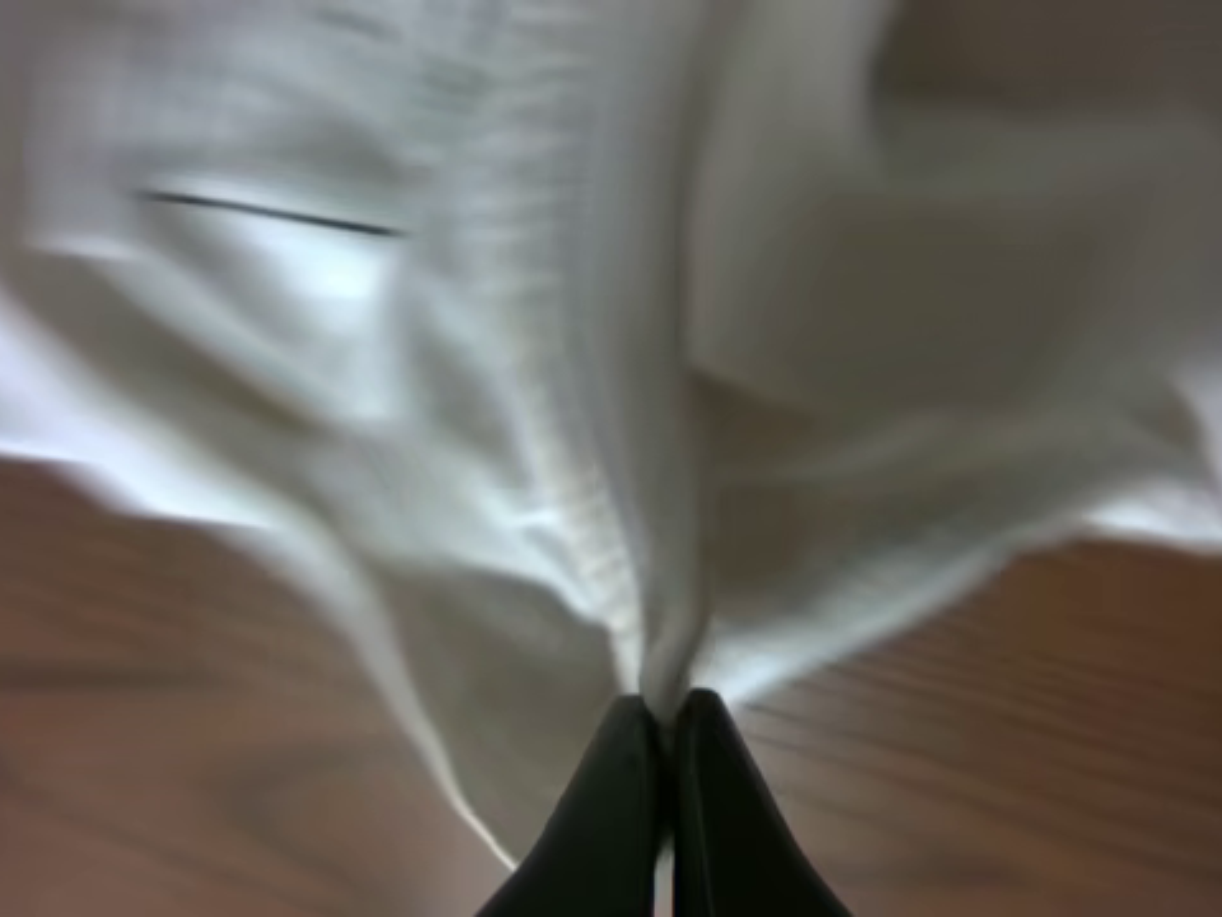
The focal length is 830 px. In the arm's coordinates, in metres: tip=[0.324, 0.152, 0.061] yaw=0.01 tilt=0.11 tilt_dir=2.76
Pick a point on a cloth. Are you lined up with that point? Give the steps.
Cloth: at (632, 319)
Where the gripper would land: (705, 495)
Error right in the image: about -0.014 m
Error up in the image: about 0.035 m
Image right, in the arm's axes = (cos(yaw), sin(yaw)) = (cos(0.01), sin(0.01)) = (1.000, 0.010)
Image up, in the arm's axes = (-sin(yaw), cos(yaw)) = (-0.010, 1.000)
Move = error right * image right + error up * image up = -0.014 * (1.000, 0.010) + 0.035 * (-0.010, 1.000) = (-0.014, 0.035) m
New position = tip + move = (0.324, 0.152) + (-0.014, 0.035) = (0.310, 0.187) m
Length of the move = sqrt((-0.014)^2 + 0.035^2) = 0.038 m
Lined up (within 0.02 m)? 0.038 >= 0.02, so no
